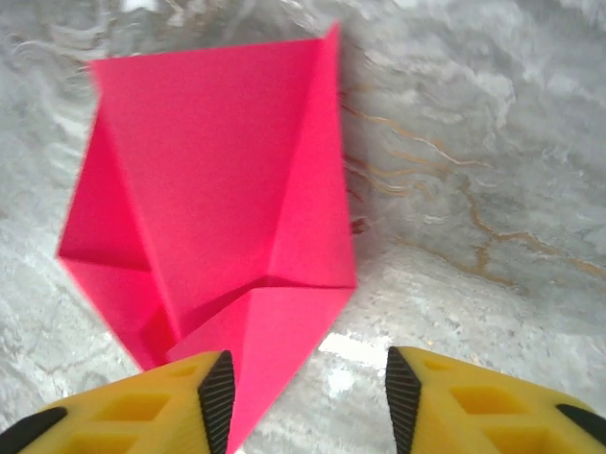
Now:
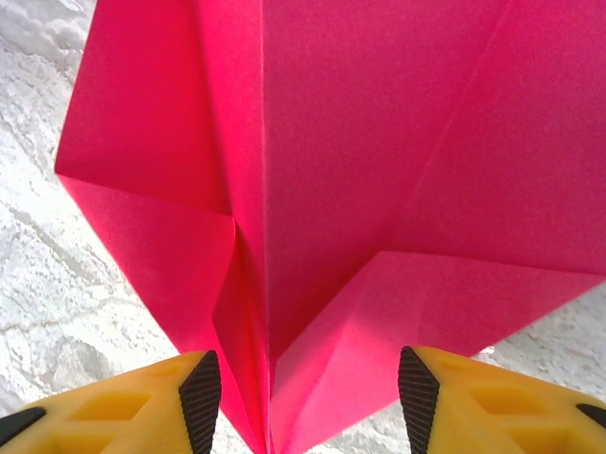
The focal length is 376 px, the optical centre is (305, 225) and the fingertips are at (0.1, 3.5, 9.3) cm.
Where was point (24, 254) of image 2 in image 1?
[64, 314]
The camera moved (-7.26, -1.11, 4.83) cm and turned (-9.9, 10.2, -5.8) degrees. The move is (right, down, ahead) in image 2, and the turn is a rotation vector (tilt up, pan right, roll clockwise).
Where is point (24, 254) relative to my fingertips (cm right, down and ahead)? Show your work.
Same point in image 1: (64, 314)
Lens distortion: small
With the camera's turn undone = (64, 314) rotated by (9.9, -10.2, 5.8) degrees = (-43, 224)
Shift in x = -43 - 24 = -67 px
Pixels from centre = -43 - 305 = -348 px
Depth = (focal length * move right - pixels from centre * move ahead) / shift = (376 * (-7.26) - (-348) * 4.83) / (-67) = (-2729.76 - (-1680.84)) / (-67) = -1048.92 / (-67) = 15.7 cm
Right of the camera ≈ -11.9 cm
Down from the camera ≈ 1.3 cm
Offset = (right, down, depth) - fingertips = (-11.9, 1.3, 15.7) - (0.1, 3.5, 9.3) = (-12.0, -2.2, 6.4) cm
If I closed now, would that point be between the fingertips? no
